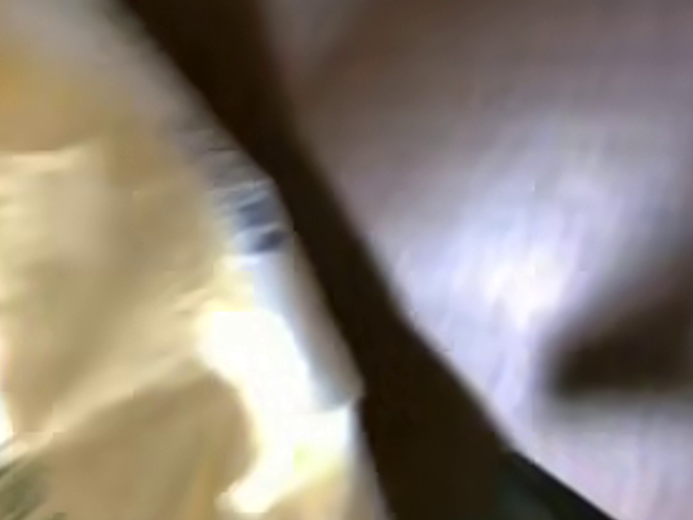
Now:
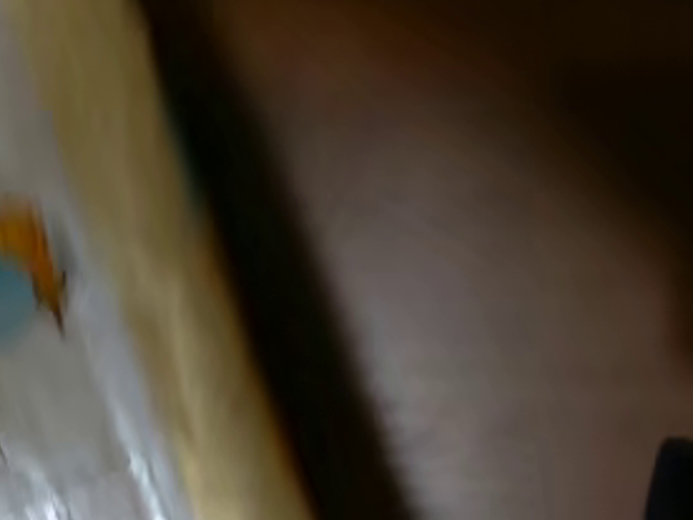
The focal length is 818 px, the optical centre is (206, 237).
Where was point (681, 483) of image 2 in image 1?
on the gripper
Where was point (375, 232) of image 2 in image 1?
[635, 121]
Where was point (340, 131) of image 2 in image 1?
out of view
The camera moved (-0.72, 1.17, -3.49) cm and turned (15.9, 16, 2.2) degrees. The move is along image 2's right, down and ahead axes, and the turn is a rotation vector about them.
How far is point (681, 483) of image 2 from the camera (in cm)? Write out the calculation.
Match in image 1: it moves with the camera, so can't triangulate
Depth by eye ~ 8.8 cm
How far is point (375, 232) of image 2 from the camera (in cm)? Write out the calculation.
Match in image 1: (635, 121)
Lens distortion: small
Corrected for the turn = (635, 121) rotated by (-15.9, -16, -2.2) degrees = (373, 340)
Disparity in y = 340 - 232 = 108 px
Pixels from centre = 340 - 237 = 103 px
Depth = (focal length * move down - pixels from centre * move ahead) / disparity = (818 * 1.17 - 103 * (-3.49)) / 108 = (957.06 - (-359.47)) / 108 = 1316.53 / 108 = 12.2 cm
